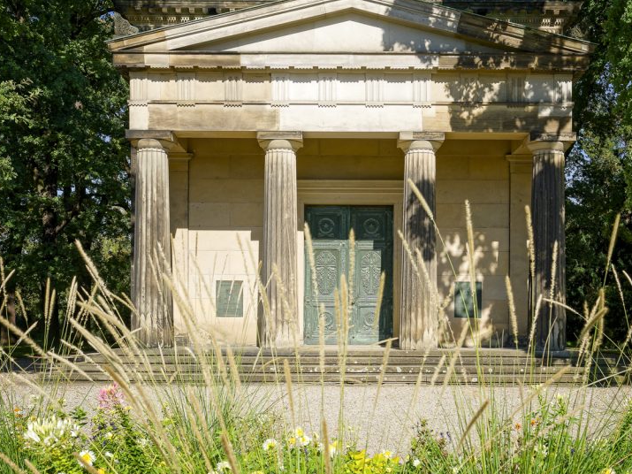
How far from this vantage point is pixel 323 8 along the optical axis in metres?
14.8

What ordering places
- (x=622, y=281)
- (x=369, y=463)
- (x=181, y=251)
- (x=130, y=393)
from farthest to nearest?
(x=622, y=281) → (x=181, y=251) → (x=369, y=463) → (x=130, y=393)

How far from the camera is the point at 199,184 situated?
57.3ft

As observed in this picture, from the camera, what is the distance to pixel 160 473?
340 cm

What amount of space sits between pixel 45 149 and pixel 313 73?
11426mm

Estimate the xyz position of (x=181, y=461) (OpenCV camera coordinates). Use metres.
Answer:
(-0.58, 0.97, 3.20)

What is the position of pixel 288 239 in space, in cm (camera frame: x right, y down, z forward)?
(-54, 4, 1463)

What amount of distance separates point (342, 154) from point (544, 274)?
569 centimetres

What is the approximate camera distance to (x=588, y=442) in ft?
12.4

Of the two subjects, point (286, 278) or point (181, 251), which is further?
point (181, 251)

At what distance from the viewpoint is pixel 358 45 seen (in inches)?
588

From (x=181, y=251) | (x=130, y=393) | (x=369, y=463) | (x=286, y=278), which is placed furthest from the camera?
(x=181, y=251)

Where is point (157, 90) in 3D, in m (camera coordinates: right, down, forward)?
(-3.16, -2.93, 14.97)

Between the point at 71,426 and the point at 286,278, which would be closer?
the point at 71,426

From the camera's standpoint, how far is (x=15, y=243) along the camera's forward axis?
2311 centimetres

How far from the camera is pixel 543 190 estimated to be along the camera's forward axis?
14379 mm

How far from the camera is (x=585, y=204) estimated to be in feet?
83.2

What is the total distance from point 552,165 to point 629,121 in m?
1.66

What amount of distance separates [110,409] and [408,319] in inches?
391

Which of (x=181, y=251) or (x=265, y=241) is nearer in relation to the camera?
(x=265, y=241)

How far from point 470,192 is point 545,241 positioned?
10.9 feet

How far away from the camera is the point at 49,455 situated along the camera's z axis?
3927mm

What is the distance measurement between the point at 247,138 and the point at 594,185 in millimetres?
14770
